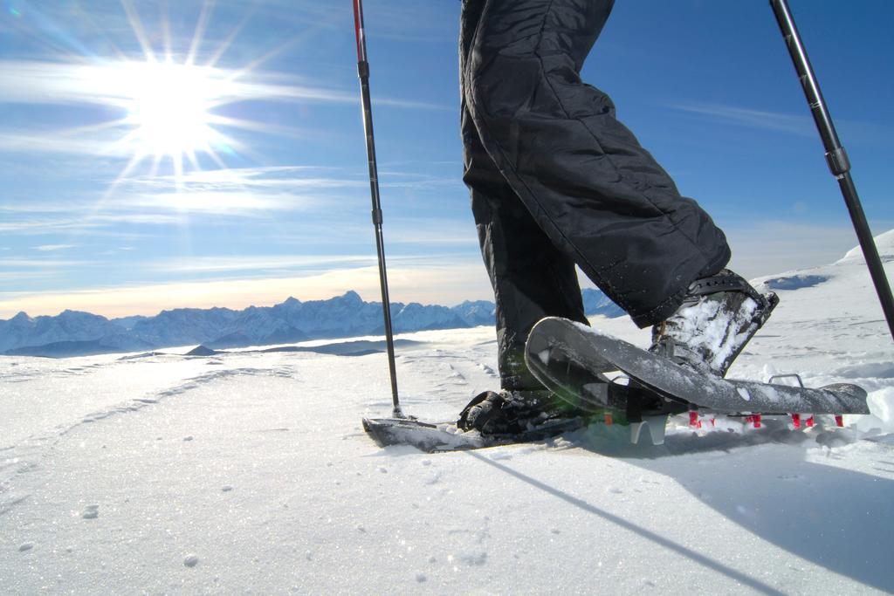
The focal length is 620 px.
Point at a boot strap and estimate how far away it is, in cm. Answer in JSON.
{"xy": [722, 285], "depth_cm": 103.2}
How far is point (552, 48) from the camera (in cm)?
110.5
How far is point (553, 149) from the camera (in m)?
1.07
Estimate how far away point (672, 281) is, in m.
1.03
